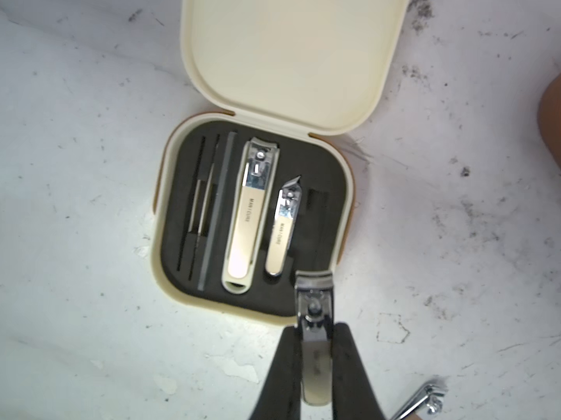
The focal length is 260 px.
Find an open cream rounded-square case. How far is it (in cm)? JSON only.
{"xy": [292, 43], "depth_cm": 13.7}
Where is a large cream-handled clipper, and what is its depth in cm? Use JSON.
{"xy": [249, 212], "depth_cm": 14.9}
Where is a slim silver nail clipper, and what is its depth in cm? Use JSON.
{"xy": [313, 298], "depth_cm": 8.8}
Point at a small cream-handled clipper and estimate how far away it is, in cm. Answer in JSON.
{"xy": [282, 229], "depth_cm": 15.4}
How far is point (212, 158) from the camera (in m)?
0.15
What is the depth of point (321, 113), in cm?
14.5
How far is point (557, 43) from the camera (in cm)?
16.5
